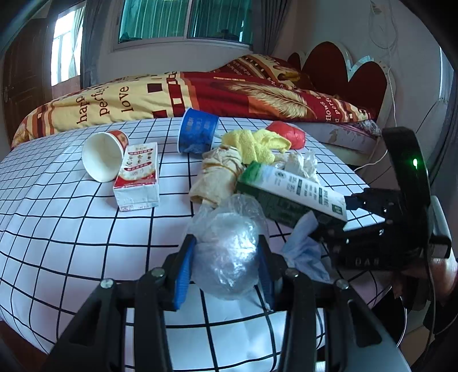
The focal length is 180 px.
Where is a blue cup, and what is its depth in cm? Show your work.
Location: (197, 134)
Edges: (179, 129), (213, 138)
Apparent size = √((213 - 179)² + (138 - 129)²) = 35 px
Physical size ≈ 5.2 cm
Distance = focal length × physical size / apparent size = 180 × 5.2 / 35 = 26.7 cm
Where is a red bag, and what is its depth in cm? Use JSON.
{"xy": [288, 133], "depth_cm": 31.4}
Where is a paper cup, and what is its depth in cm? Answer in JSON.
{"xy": [103, 155], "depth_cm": 20.6}
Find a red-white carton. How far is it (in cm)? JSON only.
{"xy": [137, 177], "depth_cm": 18.1}
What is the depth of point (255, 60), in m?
1.213
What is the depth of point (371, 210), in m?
0.152
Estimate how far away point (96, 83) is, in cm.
123.6
